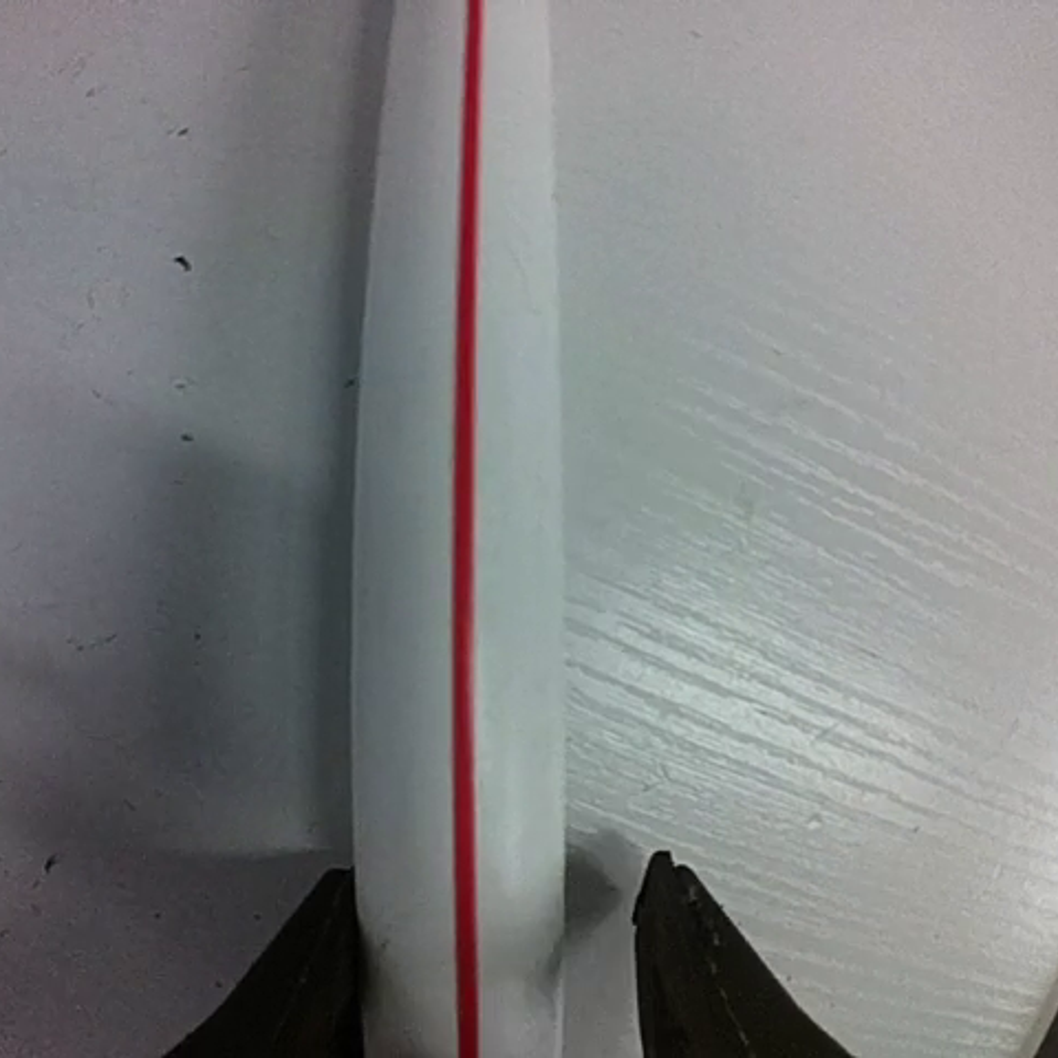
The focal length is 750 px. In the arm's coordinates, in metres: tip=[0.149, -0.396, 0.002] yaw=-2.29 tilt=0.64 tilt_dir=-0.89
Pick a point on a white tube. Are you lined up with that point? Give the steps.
White tube: pixel (406, 838)
Spot straight below the gripper: (519, 895)
Offset right in the image ≈ -0.015 m
Offset up in the image ≈ 0.011 m
Image right, in the arm's axes = (cos(yaw), sin(yaw)) = (cos(-2.29), sin(-2.29)) = (-0.659, -0.752)
Image up, in the arm's axes = (-sin(yaw), cos(yaw)) = (0.752, -0.659)
Move = offset right × image right + offset up × image up = -0.015 × (-0.659, -0.752) + 0.011 × (0.752, -0.659) = (0.018, 0.004) m
Goal = tip + move = (0.149, -0.396) + (0.018, 0.004) = (0.167, -0.392) m
Distance to move = √(0.018² + 0.004²) = 0.018 m
Lined up (within 0.02 m)? 0.018 < 0.02, so yes
